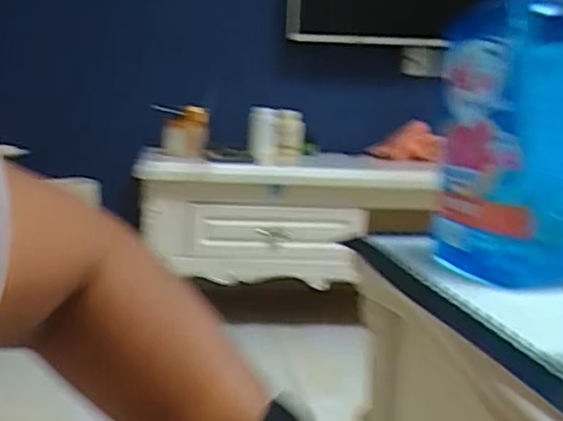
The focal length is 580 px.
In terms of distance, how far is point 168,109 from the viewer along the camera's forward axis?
1.462 meters

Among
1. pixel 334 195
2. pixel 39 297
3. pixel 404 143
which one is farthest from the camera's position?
pixel 404 143

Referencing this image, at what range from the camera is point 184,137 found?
1.373 metres

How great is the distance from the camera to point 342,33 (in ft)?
5.160

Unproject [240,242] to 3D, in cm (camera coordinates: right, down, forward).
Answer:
(-9.9, 7.7, 140.1)

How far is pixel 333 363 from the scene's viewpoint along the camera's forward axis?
1475mm

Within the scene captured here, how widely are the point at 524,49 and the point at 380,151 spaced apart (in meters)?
1.168

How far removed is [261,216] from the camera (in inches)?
54.51

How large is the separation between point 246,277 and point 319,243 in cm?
19.6

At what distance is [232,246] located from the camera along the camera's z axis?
1.404 metres

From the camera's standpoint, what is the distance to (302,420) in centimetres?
30.0

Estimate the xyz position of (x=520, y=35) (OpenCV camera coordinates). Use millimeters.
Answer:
(176, -130, 443)

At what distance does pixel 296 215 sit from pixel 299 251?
0.312ft

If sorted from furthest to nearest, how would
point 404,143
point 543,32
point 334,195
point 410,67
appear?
point 410,67, point 404,143, point 334,195, point 543,32

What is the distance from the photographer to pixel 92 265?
0.876ft

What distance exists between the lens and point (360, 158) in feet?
5.381

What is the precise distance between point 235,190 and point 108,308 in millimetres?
1087

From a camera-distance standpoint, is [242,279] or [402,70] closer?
[242,279]

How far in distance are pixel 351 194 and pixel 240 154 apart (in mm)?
282

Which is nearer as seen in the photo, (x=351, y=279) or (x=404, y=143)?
(x=351, y=279)

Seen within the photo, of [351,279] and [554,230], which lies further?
[351,279]

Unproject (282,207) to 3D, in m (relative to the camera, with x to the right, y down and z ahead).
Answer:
(0.001, -0.009, 1.386)

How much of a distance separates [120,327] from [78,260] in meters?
0.039
